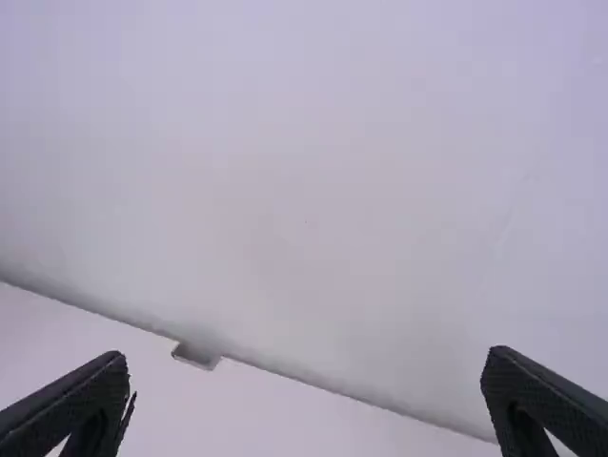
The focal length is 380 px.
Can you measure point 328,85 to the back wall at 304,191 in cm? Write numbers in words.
twelve centimetres

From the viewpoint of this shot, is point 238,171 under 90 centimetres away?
yes

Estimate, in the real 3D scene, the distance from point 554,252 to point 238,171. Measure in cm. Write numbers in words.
thirty-six centimetres

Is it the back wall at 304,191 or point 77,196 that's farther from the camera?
point 77,196

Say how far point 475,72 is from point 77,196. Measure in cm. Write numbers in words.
fifty-two centimetres

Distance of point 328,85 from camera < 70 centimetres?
yes

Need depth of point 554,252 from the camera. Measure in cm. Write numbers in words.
thirty-nine centimetres

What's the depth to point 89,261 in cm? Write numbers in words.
fifty-six centimetres

